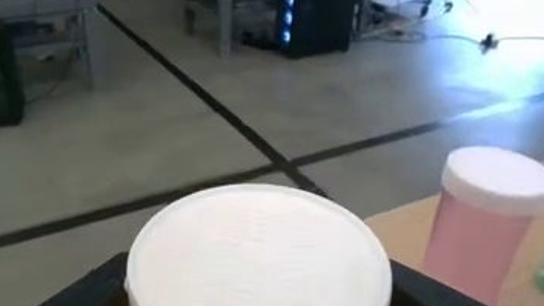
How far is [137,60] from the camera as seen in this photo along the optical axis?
9.912 ft

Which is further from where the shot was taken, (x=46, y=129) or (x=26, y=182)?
(x=46, y=129)

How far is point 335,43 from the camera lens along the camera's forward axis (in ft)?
10.761

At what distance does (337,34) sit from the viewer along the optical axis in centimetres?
325.7

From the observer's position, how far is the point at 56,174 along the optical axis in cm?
192.6

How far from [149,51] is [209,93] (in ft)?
2.565

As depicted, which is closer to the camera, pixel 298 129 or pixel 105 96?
pixel 298 129

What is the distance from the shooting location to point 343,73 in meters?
3.020

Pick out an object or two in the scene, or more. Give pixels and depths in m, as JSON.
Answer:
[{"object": "orange bottle", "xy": [254, 291], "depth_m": 0.082}]

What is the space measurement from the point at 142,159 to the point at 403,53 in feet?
6.481

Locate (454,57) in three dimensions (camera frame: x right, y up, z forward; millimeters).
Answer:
(1108, 584, 3325)

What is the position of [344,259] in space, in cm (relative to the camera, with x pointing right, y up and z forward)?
(1.3, -1.9, 9.0)

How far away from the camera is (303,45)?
10.353 feet

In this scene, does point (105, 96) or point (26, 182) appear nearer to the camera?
point (26, 182)

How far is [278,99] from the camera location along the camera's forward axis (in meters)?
2.657

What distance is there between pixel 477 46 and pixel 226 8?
1681 mm

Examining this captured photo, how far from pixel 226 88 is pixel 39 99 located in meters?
1.003

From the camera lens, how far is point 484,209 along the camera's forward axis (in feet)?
0.454
